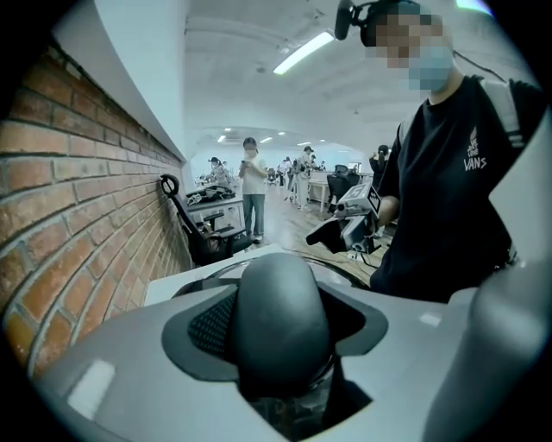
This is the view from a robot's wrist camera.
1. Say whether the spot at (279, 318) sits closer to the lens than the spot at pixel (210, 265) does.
yes
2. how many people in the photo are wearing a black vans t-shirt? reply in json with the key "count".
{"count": 1}
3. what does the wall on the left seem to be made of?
reddish-brown bricks
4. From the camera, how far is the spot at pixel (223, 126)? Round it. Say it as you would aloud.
two hundred thirty centimetres
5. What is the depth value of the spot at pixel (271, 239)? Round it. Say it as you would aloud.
two hundred twenty-five centimetres
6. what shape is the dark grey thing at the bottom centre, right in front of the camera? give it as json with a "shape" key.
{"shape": "rounded oval"}
